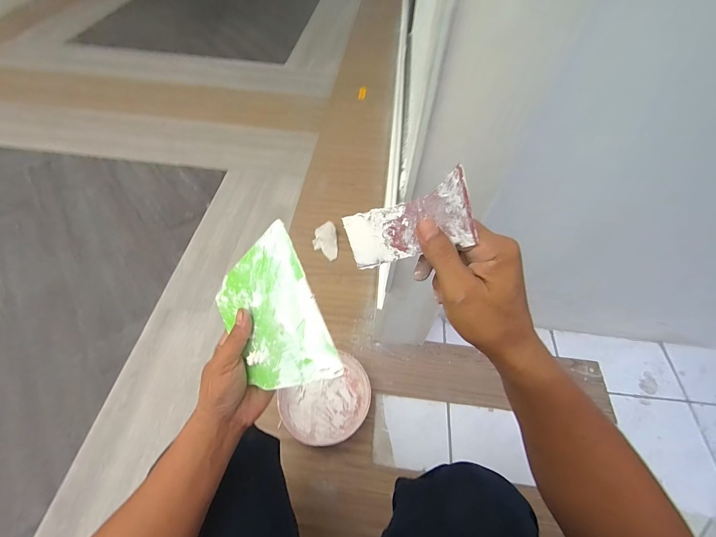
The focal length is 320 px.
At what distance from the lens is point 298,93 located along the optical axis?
1604 mm

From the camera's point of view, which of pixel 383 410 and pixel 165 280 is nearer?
pixel 383 410

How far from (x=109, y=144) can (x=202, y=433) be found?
144.8cm

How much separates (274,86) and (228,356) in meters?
1.668

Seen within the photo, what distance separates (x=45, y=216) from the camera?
41.15 inches

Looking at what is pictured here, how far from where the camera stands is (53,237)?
1004mm

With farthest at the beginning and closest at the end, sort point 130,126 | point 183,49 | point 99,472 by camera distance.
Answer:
point 183,49, point 130,126, point 99,472

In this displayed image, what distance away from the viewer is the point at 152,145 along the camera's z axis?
4.305 feet

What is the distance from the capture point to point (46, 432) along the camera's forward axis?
704mm

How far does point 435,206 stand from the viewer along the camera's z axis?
0.842 ft

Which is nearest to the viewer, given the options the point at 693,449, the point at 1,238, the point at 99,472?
the point at 99,472

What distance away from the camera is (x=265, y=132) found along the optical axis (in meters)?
1.417

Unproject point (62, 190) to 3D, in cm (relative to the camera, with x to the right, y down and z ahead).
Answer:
(-101.9, -26.9, 110.8)

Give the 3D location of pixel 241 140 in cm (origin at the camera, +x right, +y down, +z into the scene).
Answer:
(-48.8, -53.6, 134.7)

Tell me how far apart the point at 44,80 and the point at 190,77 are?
0.638 meters

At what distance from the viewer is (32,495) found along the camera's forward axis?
0.640 m

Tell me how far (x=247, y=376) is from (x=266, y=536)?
0.219 meters

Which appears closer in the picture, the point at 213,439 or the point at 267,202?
the point at 213,439

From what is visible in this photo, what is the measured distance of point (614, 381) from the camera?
823 mm

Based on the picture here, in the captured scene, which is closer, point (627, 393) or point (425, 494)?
point (425, 494)

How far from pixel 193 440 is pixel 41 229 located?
1120 millimetres

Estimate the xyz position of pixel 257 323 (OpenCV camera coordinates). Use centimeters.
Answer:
(-11.3, 6.2, 36.2)

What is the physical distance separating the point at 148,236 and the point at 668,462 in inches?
60.13
